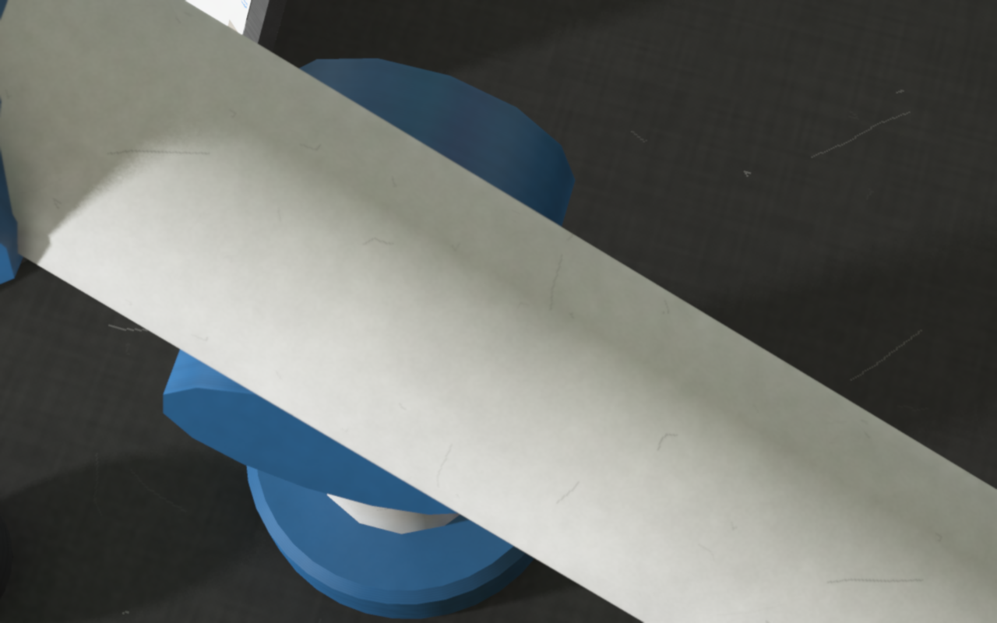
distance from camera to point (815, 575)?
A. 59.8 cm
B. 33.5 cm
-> B.
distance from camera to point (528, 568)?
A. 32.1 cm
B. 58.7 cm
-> B.
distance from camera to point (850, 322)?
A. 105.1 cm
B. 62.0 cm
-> B.
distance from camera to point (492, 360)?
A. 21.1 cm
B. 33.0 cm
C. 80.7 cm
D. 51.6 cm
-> B.
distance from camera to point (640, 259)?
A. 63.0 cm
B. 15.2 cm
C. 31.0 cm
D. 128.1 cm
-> A.
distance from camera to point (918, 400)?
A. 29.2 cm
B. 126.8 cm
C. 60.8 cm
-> C.
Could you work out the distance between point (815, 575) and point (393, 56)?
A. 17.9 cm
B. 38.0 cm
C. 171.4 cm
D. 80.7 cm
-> B.
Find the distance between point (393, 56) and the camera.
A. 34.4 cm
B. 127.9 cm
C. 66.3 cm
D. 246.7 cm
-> C.
